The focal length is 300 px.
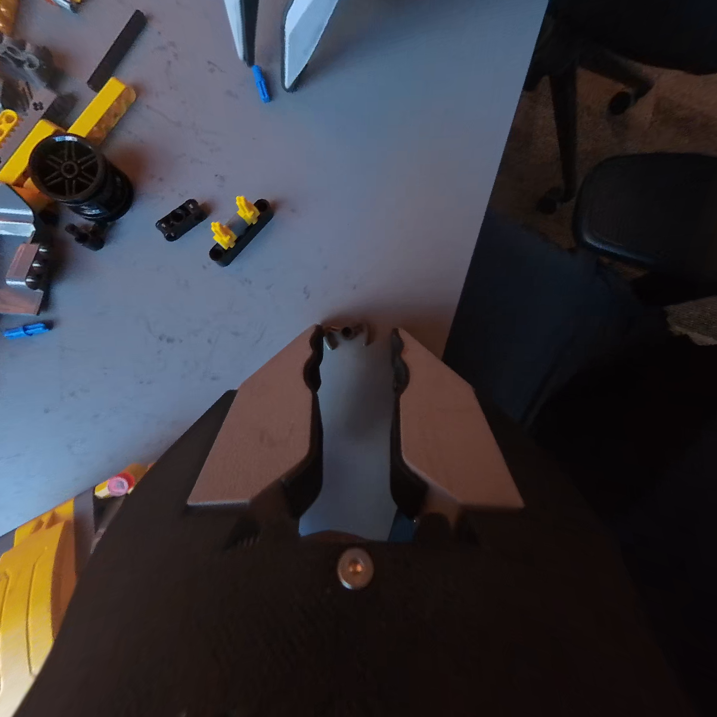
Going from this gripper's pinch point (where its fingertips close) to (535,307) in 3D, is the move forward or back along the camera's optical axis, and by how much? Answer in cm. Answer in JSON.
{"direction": "forward", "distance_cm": 10.0}

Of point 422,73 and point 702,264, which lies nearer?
point 422,73

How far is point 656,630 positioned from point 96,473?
0.931 ft

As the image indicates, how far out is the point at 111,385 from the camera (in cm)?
14.7

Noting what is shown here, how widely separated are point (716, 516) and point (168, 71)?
35.5 cm

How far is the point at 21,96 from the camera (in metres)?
0.15

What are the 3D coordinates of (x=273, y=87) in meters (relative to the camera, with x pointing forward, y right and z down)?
(0.159, -0.045, -0.143)

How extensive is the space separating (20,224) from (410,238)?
18.3cm

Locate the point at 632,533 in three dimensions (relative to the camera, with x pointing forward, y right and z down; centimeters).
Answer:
(16.9, 15.4, 9.8)

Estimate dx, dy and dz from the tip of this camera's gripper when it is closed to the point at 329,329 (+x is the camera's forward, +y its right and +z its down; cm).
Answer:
(0.1, -1.4, 0.0)

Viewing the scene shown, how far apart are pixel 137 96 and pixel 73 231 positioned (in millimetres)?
77

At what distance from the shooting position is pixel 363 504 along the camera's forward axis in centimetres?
15.3

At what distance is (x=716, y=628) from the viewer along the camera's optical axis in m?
0.13

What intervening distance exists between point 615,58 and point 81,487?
132.2 cm

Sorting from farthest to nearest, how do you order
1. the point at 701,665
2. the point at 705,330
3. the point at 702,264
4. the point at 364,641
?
the point at 705,330
the point at 702,264
the point at 701,665
the point at 364,641

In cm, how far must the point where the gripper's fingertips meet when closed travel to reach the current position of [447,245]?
6.7

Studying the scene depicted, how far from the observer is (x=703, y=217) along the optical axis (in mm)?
208

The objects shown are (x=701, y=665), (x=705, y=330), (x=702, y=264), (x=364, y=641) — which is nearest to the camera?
(x=364, y=641)

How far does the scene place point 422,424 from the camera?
82mm

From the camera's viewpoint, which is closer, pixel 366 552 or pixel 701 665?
pixel 366 552

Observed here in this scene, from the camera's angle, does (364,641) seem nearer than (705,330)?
Yes

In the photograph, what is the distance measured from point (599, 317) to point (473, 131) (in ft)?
0.62

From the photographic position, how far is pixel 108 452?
145 millimetres

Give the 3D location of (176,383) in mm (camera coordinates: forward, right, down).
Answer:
(149, -90, 12)

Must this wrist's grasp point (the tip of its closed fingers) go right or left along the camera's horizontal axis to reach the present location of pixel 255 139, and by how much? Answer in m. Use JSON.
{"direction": "left", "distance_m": 0.054}

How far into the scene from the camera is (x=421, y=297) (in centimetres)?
16.0

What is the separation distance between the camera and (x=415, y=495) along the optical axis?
0.07 m
